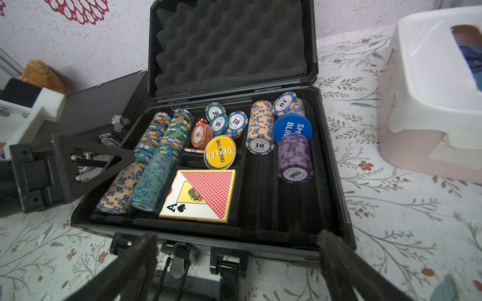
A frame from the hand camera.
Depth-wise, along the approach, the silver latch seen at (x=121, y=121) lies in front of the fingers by 24.0 cm.
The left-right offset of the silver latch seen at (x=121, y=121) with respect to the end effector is 22.5 cm to the left.
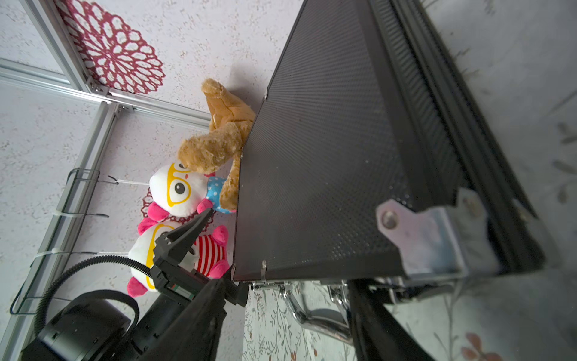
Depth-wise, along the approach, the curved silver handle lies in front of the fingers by 3.9 cm.
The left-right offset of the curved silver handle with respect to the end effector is 3.6 cm to the right.
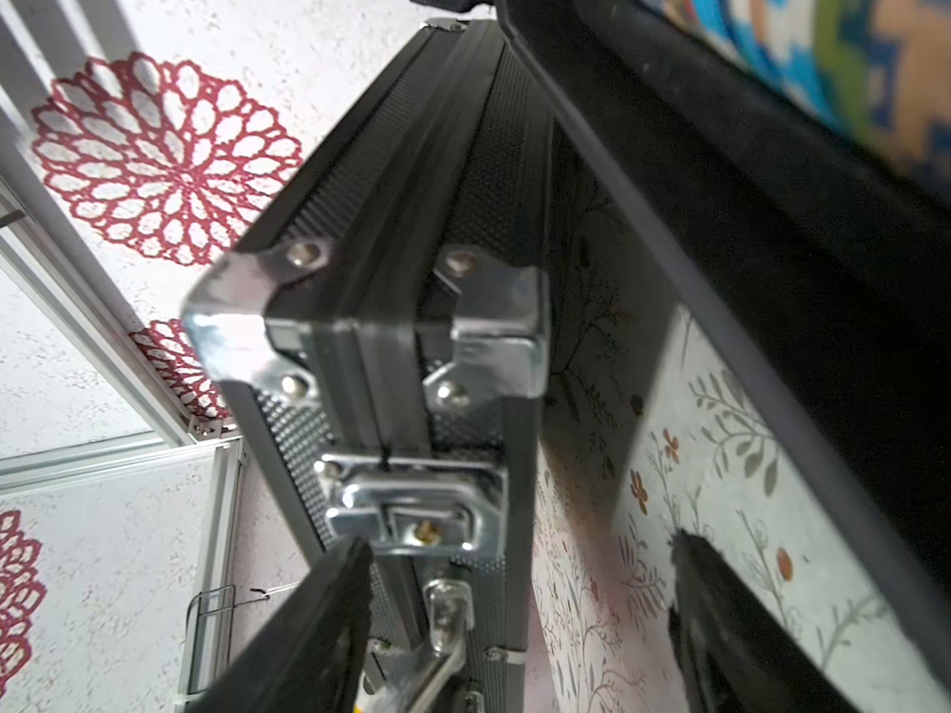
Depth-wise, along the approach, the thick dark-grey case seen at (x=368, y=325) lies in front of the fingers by 0.9 cm.
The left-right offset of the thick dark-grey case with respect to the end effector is 2.7 cm to the left.
